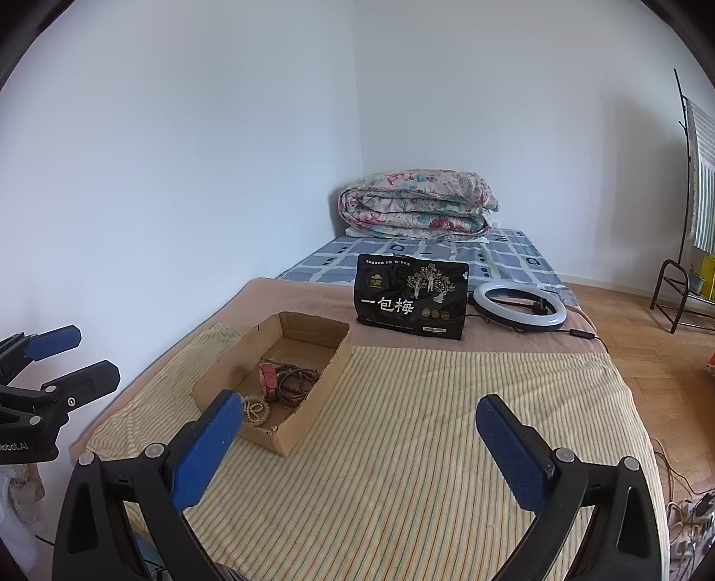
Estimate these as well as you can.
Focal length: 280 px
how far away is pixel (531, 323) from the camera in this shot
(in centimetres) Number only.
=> 51.4
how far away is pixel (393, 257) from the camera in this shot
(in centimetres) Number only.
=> 57.0
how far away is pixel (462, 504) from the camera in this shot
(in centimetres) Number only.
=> 23.5
